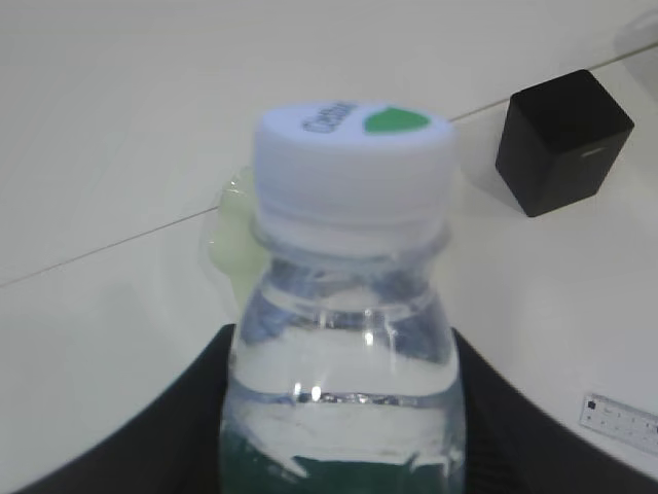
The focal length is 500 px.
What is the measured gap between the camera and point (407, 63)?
0.629 m

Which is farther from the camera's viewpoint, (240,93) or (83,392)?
(240,93)

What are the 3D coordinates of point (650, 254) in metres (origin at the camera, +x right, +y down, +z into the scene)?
(0.292, 0.023, 0.465)

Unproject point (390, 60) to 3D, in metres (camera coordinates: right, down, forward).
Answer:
(0.076, -0.213, 0.637)

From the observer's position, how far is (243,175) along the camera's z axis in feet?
1.704

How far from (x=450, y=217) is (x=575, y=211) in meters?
0.118

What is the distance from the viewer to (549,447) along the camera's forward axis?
0.235ft

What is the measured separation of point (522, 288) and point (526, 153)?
12.3 cm

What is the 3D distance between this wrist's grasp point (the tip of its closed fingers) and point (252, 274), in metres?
0.368

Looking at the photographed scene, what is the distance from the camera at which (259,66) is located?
668 mm

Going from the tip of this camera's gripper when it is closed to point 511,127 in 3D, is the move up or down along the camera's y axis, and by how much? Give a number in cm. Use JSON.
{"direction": "up", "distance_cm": 12.6}

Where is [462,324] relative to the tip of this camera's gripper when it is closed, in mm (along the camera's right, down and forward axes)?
(118, 54, 340)

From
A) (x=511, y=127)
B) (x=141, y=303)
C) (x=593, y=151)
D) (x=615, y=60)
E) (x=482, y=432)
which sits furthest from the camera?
(x=615, y=60)

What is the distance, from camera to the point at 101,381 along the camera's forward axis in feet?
1.598

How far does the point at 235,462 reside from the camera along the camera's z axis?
87 millimetres

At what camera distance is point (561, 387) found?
421 mm

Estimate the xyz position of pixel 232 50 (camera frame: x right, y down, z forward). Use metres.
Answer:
(-0.131, -0.242, 0.689)

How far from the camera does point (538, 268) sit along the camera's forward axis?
0.476m

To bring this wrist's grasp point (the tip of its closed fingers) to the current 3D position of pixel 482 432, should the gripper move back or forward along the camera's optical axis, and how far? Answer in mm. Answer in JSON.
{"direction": "back", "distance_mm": 44}

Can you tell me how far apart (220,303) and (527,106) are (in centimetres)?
34.1

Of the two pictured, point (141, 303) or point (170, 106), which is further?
point (170, 106)

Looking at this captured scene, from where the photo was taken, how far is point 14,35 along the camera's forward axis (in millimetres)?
780

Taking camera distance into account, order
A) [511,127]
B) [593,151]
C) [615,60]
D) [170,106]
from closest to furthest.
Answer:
[593,151] < [511,127] < [615,60] < [170,106]

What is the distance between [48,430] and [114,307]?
0.408ft

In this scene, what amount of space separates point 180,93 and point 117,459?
0.654 m

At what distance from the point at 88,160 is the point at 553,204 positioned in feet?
1.765
